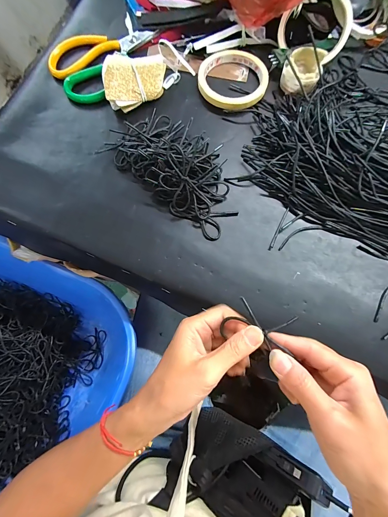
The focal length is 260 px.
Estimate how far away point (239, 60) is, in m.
0.348
